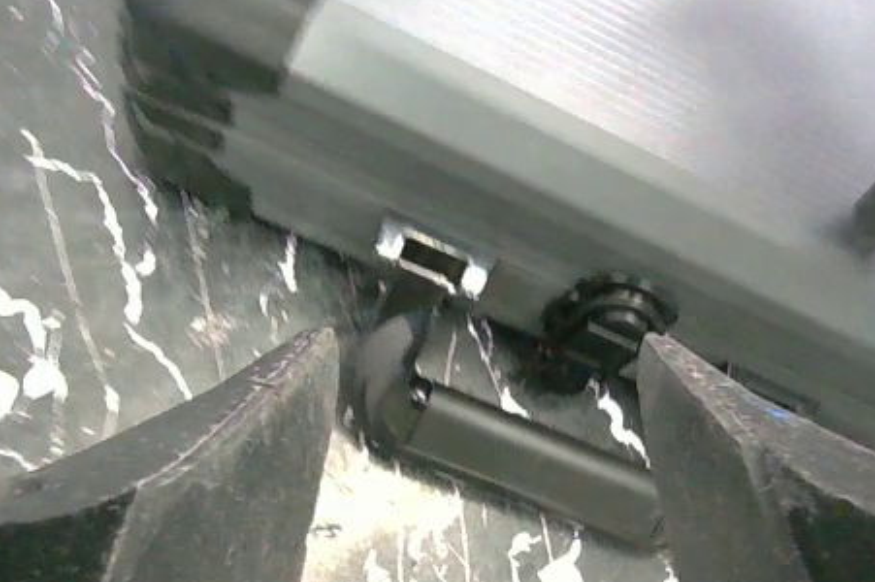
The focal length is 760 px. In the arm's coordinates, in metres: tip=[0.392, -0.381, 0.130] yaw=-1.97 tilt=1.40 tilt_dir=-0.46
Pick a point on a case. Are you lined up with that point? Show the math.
Case: pixel (517, 45)
Where the gripper would land if lowered straight down: (356, 479)
Gap right in the picture ≈ 0.012 m
Gap up in the picture ≈ 0.096 m
Picture right, in the arm's axes = (cos(yaw), sin(yaw)) = (cos(-1.97), sin(-1.97)) = (-0.389, -0.921)
Picture up, in the arm's axes = (-sin(yaw), cos(yaw)) = (0.921, -0.389)
Move = gap right × picture right + gap up × picture up = 0.012 × (-0.389, -0.921) + 0.096 × (0.921, -0.389) = (0.084, -0.048) m
Target = tip + move = (0.392, -0.381) + (0.084, -0.048) = (0.476, -0.429) m
Distance to move = √(0.084² + (-0.048)²) = 0.097 m
Lined up (within 0.02 m)? 0.097 ≥ 0.02, so no
